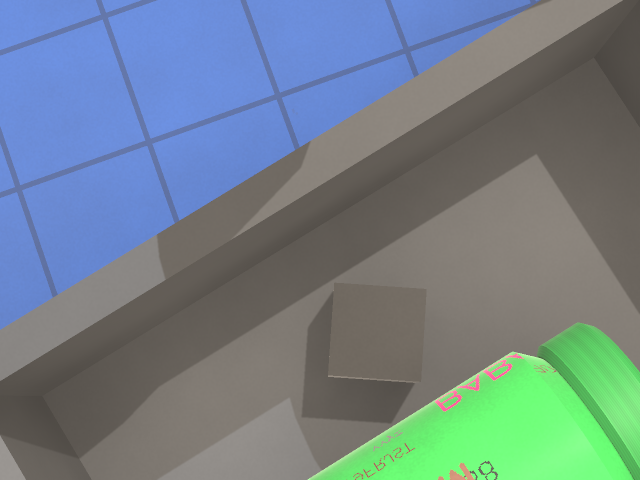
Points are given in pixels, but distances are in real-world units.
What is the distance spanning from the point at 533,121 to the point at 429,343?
69 millimetres

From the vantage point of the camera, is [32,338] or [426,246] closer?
[32,338]

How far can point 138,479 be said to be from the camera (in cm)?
37.9

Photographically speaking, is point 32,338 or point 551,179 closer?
point 32,338

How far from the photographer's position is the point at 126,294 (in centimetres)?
31.2

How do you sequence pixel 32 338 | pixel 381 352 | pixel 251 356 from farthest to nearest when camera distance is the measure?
pixel 251 356
pixel 381 352
pixel 32 338

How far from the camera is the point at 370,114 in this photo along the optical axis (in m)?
0.316

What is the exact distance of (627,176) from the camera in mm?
387

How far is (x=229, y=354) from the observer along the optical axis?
382 mm

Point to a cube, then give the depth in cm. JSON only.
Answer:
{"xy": [377, 332], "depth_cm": 35.9}

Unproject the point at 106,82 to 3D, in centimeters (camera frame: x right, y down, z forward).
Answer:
(-6.1, -4.5, 39.4)

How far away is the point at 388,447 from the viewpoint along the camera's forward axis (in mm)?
335

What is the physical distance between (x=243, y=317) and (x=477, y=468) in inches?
3.57

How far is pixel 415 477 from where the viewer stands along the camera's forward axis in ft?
1.063

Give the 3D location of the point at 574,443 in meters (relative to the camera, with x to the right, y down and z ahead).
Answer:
(0.058, 0.047, 0.319)

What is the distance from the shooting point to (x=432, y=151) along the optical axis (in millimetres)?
377

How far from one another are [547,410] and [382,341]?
5.3cm

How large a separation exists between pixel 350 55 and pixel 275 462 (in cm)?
11.6
